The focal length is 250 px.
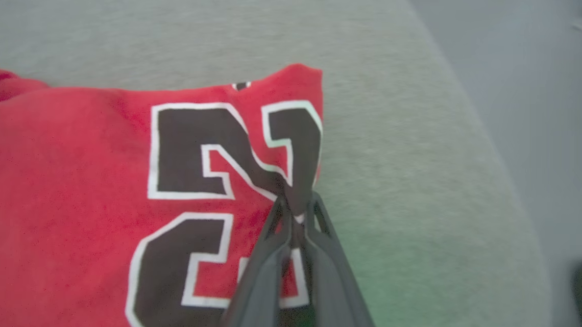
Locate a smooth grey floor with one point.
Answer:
[553, 101]

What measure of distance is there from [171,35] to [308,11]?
9.9cm

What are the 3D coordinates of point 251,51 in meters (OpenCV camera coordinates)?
(-0.026, -0.075, 0.166)

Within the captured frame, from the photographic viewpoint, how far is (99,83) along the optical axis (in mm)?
156

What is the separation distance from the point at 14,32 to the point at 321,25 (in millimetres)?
234

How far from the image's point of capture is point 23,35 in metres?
0.17

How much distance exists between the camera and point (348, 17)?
0.585ft

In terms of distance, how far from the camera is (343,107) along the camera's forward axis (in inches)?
5.92

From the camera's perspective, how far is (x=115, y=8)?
18.1 centimetres

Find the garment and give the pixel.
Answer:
[67, 167]

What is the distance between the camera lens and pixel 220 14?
17.9cm

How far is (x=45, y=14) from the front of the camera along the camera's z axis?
18.2 centimetres

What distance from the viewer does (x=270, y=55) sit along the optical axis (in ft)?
0.54

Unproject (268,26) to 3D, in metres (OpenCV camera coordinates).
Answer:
(-0.016, -0.097, 0.175)

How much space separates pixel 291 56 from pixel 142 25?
0.363ft

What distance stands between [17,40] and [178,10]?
4.83 inches

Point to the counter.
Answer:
(399, 125)
